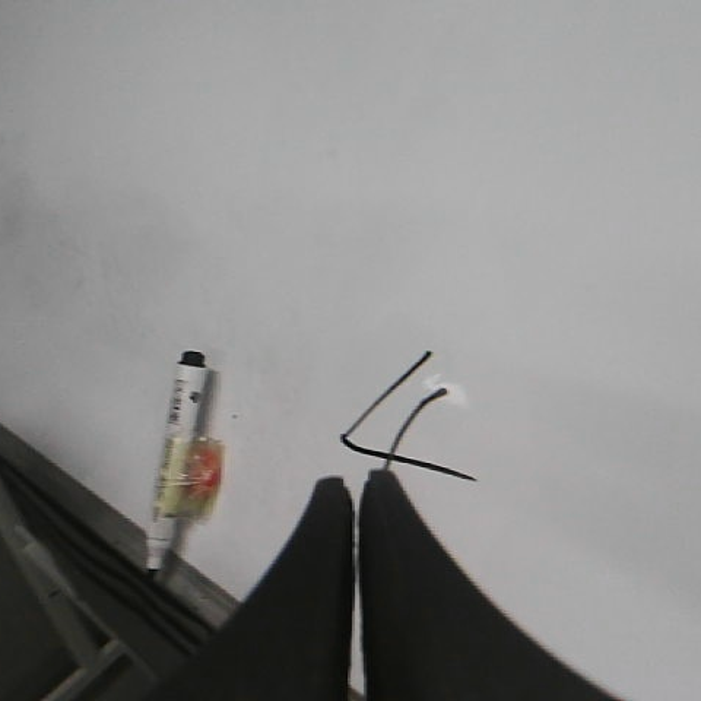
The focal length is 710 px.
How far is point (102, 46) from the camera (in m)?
0.561
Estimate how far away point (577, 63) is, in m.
0.307
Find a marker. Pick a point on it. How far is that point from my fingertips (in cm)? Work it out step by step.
Where the fingertips would meet: pixel (362, 529), depth: about 11.7 cm
Marker: pixel (192, 378), depth: about 40.3 cm
Ahead = object depth - fingertip depth = 40.3 - 11.7 = 28.6 cm
Right of the fingertips: about -9.4 cm
Down from the fingertips: about -0.7 cm
Distance = sqrt(ahead^2 + right^2 + down^2) = sqrt(28.6^2 + (-9.4)^2 + (-0.7)^2) = 30.1 cm
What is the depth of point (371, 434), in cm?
35.1
